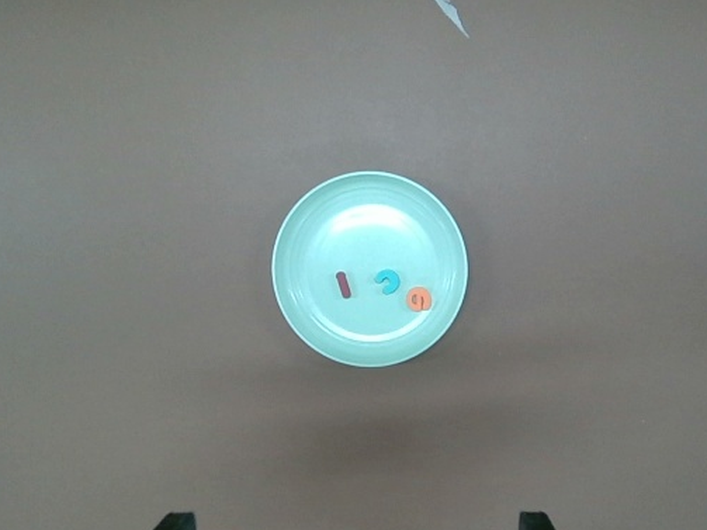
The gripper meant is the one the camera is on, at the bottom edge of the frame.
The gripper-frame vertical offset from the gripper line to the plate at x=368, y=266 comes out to 8.0 centimetres up.
